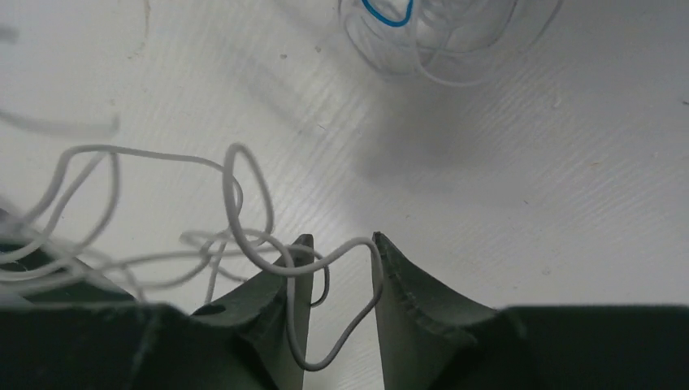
Point x=441, y=119 and point x=269, y=280: which one is nearer to the camera? Point x=269, y=280.
Ranking point x=176, y=37 and point x=103, y=116 by distance from the camera, which comes out farther? Point x=103, y=116.
how far between point x=526, y=228 and point x=361, y=153 3.4 in.
Camera distance of point x=526, y=228? 6.6 in.
What is the distance between the camera and point x=626, y=176? 5.6 in.
From this vantage point, how far off is point x=361, y=153? 6.7 in.
how far is point x=269, y=280 from point x=626, y=176 in real life 5.8 in.
